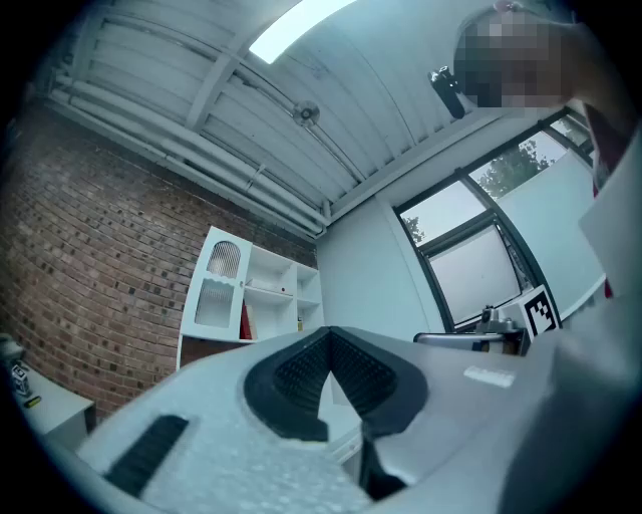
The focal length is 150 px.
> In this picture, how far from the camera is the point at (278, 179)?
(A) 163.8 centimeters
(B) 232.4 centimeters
A
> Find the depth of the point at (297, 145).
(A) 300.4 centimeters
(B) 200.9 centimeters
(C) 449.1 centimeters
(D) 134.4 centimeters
D
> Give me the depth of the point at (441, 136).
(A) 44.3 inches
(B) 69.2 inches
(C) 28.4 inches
A
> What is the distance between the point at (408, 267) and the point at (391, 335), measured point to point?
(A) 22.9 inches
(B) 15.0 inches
A
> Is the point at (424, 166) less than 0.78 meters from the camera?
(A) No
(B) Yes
A
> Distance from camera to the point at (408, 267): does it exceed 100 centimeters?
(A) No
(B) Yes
B
